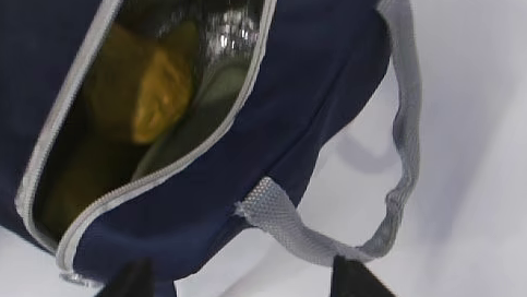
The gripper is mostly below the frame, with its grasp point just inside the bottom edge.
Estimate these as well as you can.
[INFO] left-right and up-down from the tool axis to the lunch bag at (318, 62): right 37 millimeters; up 24 millimeters
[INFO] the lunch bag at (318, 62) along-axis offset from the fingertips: 137 millimeters
